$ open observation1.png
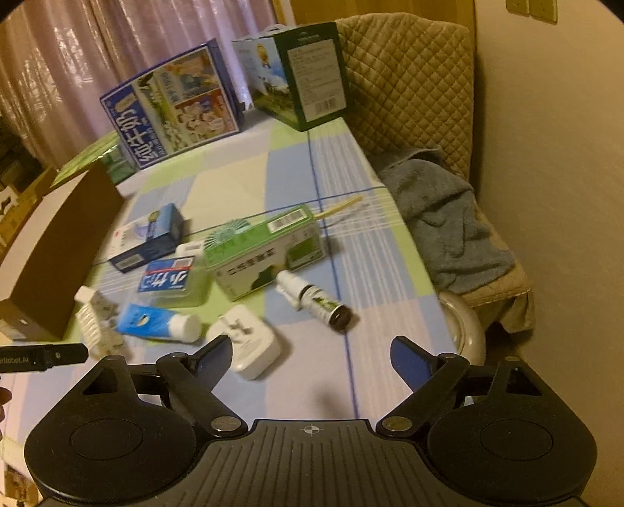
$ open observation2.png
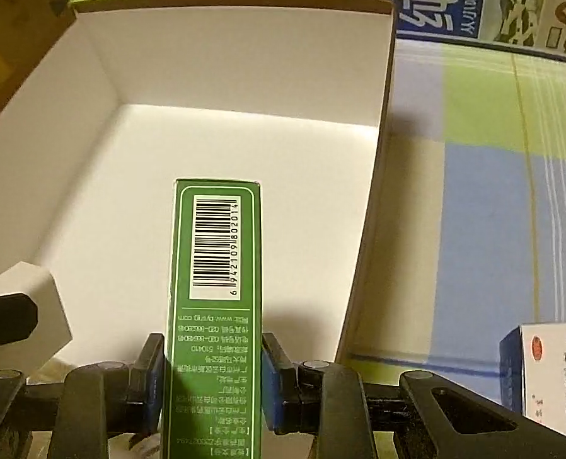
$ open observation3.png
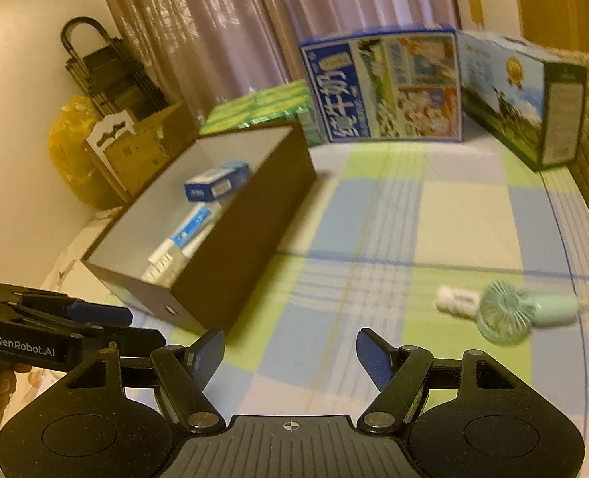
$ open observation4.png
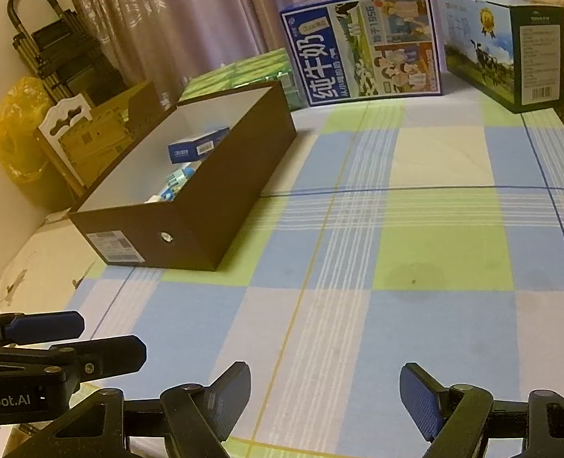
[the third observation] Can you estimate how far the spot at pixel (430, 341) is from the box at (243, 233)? It comes to 25 centimeters.
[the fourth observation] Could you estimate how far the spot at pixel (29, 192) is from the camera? Around 157 centimeters.
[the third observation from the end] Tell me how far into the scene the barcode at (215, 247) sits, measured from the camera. Roughly 14 centimeters from the viewpoint.
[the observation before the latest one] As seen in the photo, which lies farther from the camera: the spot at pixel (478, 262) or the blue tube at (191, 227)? The blue tube at (191, 227) sits farther back.
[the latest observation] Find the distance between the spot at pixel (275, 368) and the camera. Maybe 34 centimeters.
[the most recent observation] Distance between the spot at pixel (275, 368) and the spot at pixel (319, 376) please That's roughly 5 centimeters.
